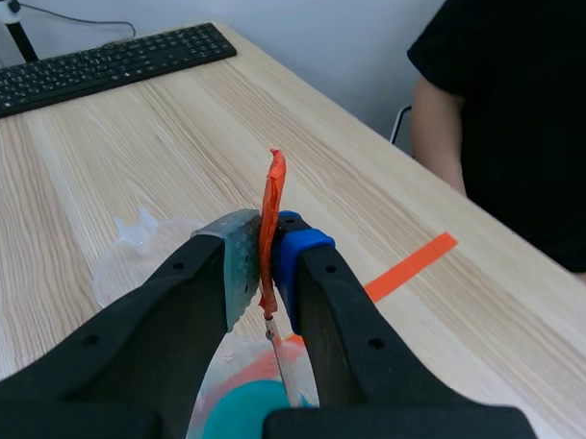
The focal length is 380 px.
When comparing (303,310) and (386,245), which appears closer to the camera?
(303,310)

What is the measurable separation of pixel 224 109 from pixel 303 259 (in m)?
0.512

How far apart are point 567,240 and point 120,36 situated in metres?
0.925

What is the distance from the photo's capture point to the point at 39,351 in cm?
32.7

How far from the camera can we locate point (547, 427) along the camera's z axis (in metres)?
0.290

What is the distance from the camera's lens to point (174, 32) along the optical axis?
690 millimetres

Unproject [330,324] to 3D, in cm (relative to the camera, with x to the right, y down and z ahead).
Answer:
(0.7, 2.1, 7.5)

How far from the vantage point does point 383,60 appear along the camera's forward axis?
801 millimetres

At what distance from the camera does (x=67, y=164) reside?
0.482 metres

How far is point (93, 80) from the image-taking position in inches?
23.15

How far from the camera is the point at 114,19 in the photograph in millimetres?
788

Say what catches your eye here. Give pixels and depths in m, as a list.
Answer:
- clip (272, 220): 0.116 m
- blue liquid (244, 421): 0.265 m

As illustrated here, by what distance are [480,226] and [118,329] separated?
43.3 cm

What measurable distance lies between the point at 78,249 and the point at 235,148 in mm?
224

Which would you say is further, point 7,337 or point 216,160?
point 216,160

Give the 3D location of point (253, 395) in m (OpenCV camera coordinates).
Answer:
(-0.029, 0.128, 0.273)

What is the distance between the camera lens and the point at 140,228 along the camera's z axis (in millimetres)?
418

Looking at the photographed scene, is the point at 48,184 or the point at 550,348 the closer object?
the point at 550,348
